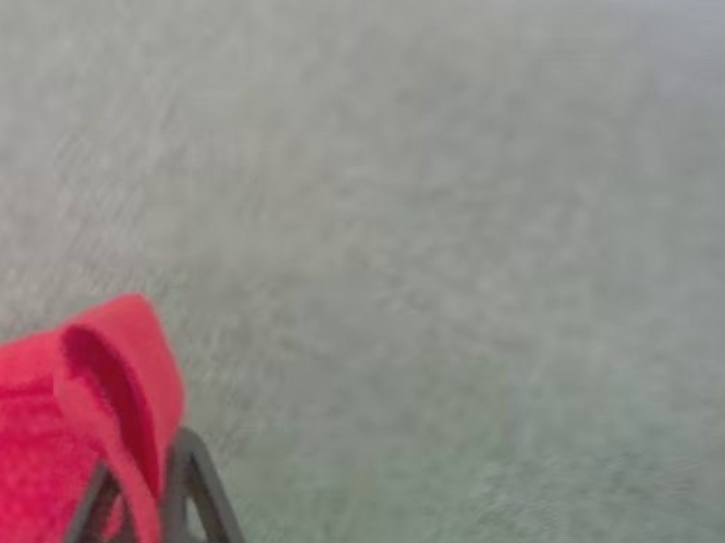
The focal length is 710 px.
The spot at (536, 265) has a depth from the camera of 17.3 cm.
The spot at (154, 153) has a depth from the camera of 17.8 cm.
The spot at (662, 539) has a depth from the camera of 14.8 cm.
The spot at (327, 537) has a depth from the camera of 13.9 cm.
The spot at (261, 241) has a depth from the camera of 16.8 cm.
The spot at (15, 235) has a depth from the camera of 16.2 cm.
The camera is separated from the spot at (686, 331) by 16.9 cm.
